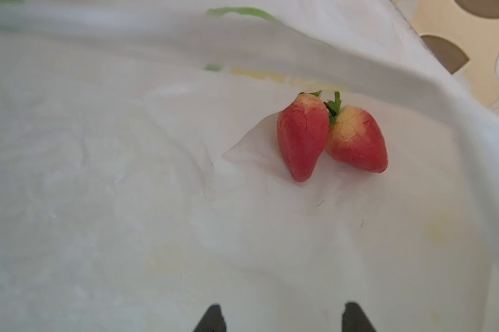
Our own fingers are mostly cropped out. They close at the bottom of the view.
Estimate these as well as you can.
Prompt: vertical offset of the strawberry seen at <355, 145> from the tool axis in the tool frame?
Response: 0.043m down

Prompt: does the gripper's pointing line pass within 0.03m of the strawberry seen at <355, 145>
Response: nope

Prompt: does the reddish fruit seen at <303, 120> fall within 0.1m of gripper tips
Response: nope

